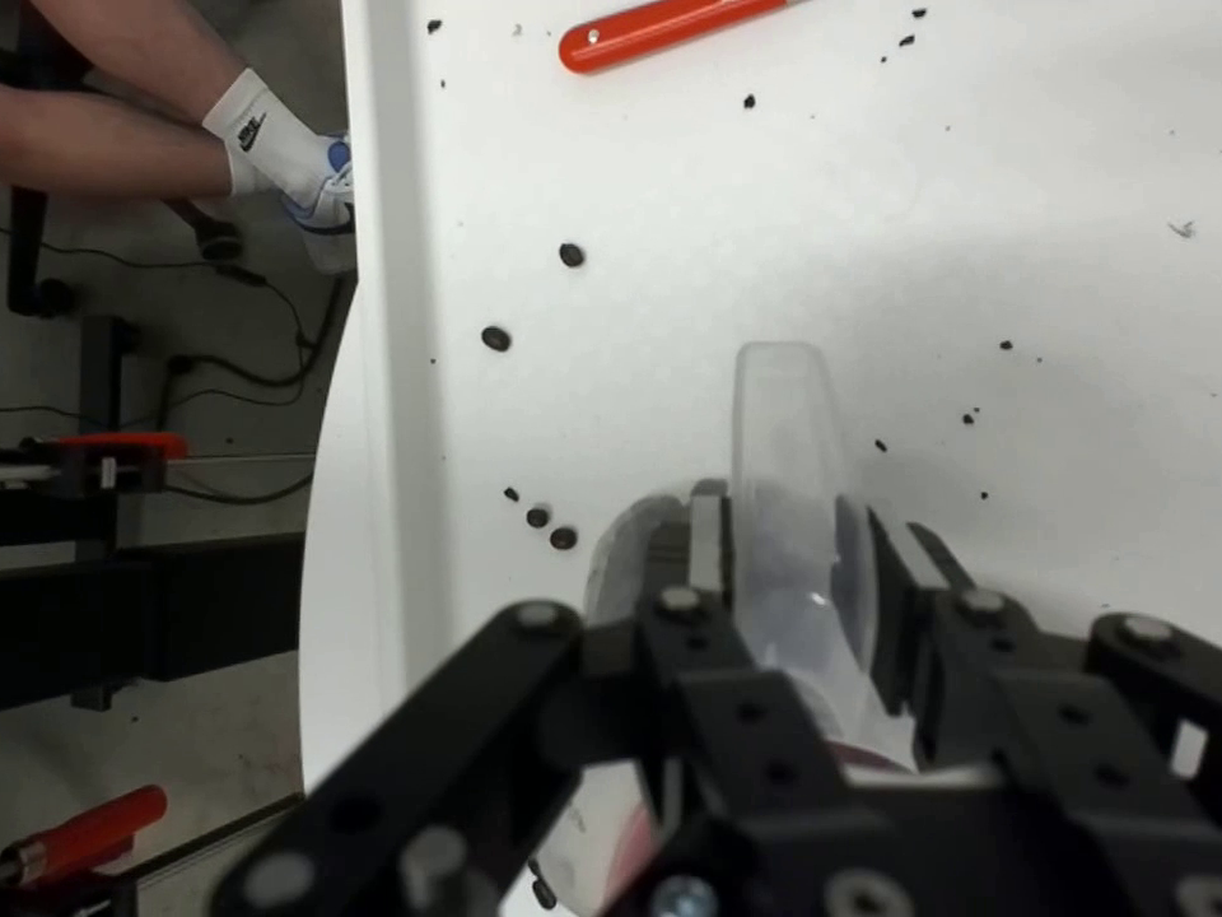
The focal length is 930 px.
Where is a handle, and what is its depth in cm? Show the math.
Position in the image: (85, 842)
Edge pixels: (44, 860), (166, 805)
Span in pixels = √((166 - 44)² + (860 - 805)²) = 134 px
True span ≈ 6.9 cm
Depth = focal length × true span / span in pixels = 930 × 6.9 / 134 = 47.9 cm
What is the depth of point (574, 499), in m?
0.359
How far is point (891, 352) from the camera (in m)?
0.312
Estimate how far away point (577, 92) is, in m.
0.365
